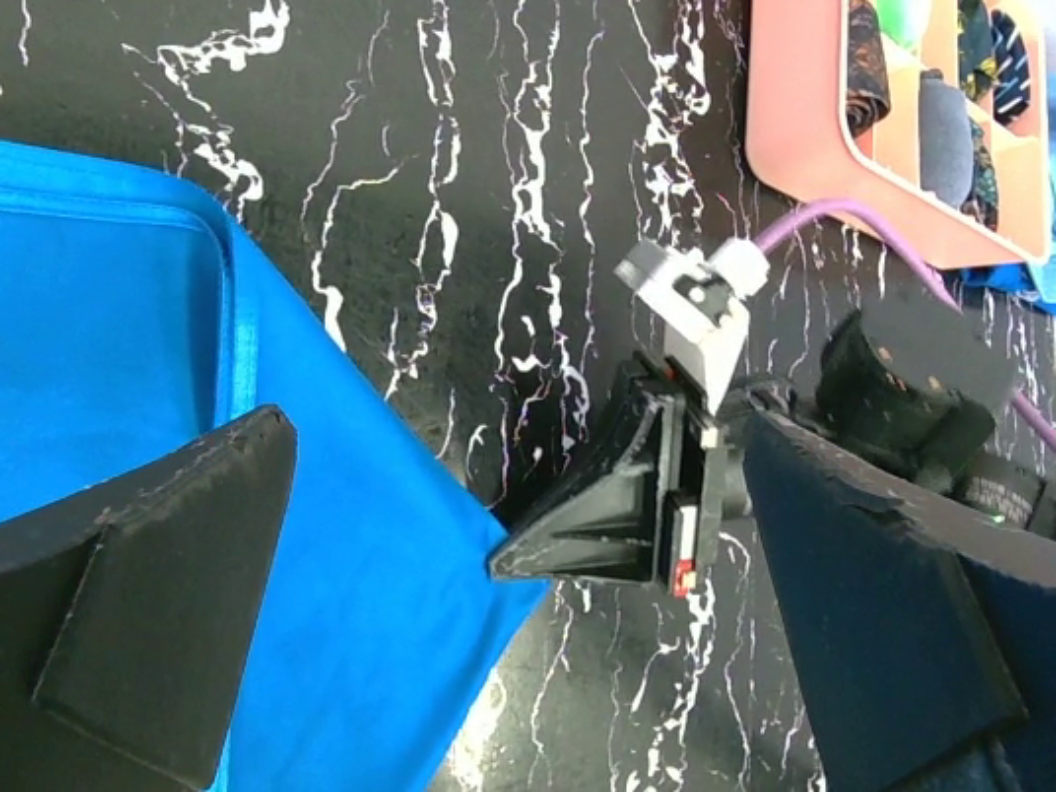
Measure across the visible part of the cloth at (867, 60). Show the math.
Actual size ≈ 8.0 cm
Opposite edges: (867, 2), (867, 129)
Size in pixels = 129 - 2 = 127 px
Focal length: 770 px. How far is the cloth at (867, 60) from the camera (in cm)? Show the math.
Depth = focal length · actual size / size in pixels = 770 · 8.0 / 127 = 48.5 cm
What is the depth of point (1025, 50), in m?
0.670
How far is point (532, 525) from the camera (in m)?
0.363
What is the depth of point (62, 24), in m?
0.294
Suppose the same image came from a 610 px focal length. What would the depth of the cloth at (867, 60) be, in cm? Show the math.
Depth = focal length · actual size / size in pixels = 610 · 8.0 / 127 = 38.4 cm
